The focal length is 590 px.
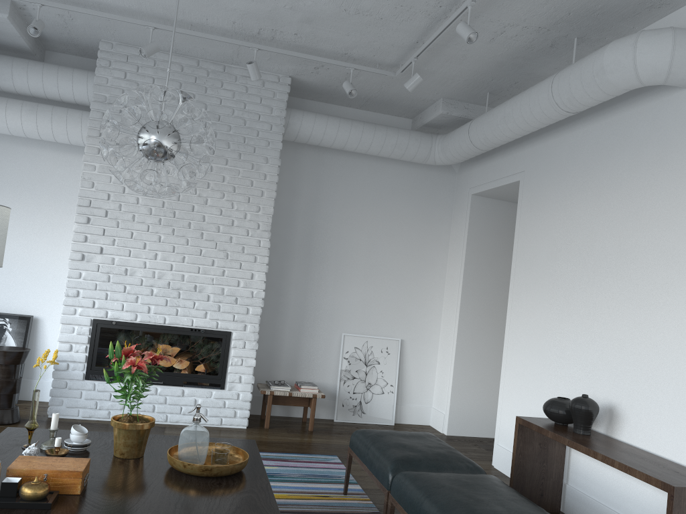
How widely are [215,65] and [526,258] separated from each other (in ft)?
10.4

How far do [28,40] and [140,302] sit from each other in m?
2.40

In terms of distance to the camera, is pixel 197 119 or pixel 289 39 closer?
pixel 197 119

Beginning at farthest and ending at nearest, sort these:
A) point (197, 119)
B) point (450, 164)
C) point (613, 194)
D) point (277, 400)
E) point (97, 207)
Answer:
point (450, 164) → point (277, 400) → point (97, 207) → point (613, 194) → point (197, 119)

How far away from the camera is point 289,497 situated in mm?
3669

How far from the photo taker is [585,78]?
12.0ft

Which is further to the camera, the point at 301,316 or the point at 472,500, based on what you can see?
the point at 301,316

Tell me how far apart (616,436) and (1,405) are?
4404 millimetres

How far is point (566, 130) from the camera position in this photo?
455 centimetres

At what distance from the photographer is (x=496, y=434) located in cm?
501

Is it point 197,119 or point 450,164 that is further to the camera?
point 450,164

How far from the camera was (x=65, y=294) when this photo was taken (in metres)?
4.95

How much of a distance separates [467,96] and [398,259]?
180 centimetres

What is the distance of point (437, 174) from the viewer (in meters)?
6.42

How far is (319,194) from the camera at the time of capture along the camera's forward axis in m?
6.10

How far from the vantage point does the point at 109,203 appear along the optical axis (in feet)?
16.6

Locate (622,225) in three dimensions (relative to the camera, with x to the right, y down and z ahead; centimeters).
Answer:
(179, -20, 381)

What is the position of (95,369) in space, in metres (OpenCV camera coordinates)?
(-2.09, 0.95, 5.00)

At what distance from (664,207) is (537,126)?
48.6 inches

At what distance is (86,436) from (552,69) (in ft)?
13.5

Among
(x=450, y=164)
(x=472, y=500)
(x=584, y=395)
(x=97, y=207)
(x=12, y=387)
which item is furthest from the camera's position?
(x=450, y=164)

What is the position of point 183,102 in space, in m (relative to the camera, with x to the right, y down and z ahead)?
(-0.78, -0.75, 2.89)

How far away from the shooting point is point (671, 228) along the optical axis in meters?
3.41
